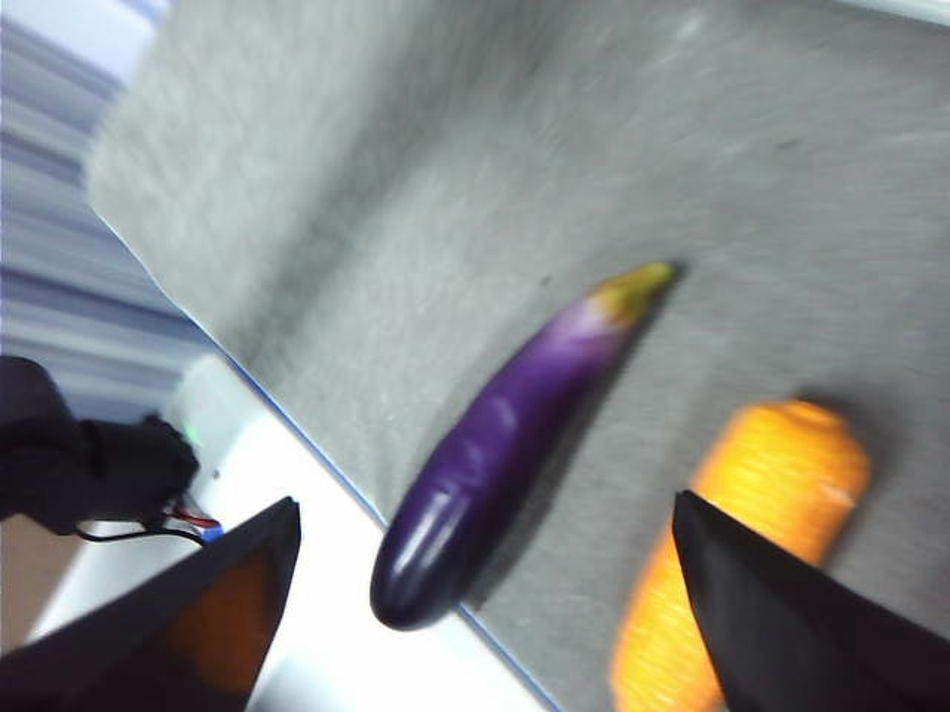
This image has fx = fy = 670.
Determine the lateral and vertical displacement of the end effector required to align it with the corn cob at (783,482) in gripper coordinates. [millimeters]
Right: 98 millimeters; down: 49 millimeters
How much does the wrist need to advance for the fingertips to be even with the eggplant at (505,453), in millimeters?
147 millimeters
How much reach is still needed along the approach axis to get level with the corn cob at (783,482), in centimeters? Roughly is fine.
9 centimeters
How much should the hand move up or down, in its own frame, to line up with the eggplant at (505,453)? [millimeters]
Down: 71 millimeters
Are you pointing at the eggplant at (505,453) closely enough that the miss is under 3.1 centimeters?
No
